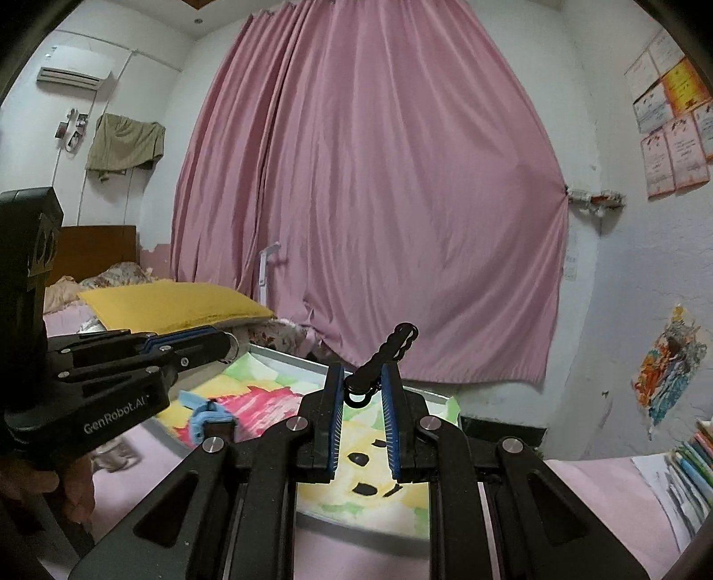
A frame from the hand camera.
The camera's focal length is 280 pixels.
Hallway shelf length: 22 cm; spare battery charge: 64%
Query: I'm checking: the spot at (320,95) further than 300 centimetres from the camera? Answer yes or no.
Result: No.
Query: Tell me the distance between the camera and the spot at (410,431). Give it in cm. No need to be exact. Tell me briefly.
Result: I'd say 8 centimetres.
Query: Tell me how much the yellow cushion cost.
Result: The photo can't show what the cushion cost.
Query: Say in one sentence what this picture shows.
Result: A black gripper holds a dark, wavy-edged object in front of a shallow tray with a colourful painted base, in a room with a large pink curtain.
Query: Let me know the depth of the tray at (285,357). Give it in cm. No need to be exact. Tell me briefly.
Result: The tray at (285,357) sits about 43 centimetres away.
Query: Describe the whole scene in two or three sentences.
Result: A gripper's black jaws hold a small dark object with a wavy edge, and a shallow tray with a colourful painted base sits on a pink surface behind them. To the left are another black gripper device with a hand near it and a yellow cushion. A pink curtain hangs at the back, with an air conditioner high on the left wall and papers stuck to the right wall.
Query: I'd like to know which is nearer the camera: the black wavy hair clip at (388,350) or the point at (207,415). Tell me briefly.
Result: The black wavy hair clip is closest.
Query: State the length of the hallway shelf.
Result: The hallway shelf is 22 cm long.
